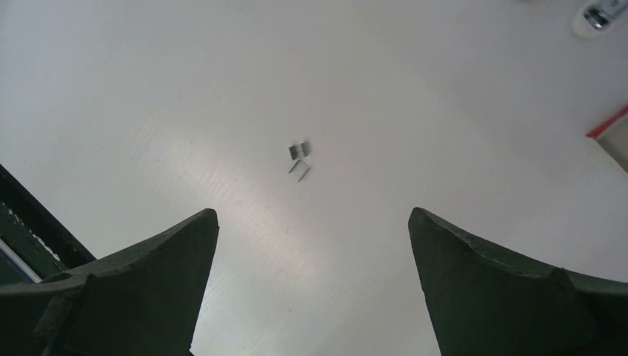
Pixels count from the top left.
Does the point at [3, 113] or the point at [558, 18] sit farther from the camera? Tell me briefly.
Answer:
The point at [3, 113], by depth.
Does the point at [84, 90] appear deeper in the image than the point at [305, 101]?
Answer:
Yes.
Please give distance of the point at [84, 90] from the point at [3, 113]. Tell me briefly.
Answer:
approx 12.5 cm
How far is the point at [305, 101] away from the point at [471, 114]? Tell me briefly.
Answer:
About 14.1 cm apart.
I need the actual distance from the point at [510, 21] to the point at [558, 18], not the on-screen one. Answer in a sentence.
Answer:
The distance is about 3.2 cm.
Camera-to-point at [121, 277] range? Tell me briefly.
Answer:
Estimated at 7.5 cm.
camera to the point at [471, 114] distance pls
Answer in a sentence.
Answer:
Its depth is about 25.8 cm.
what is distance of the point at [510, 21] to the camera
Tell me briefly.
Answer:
24.1 cm from the camera.
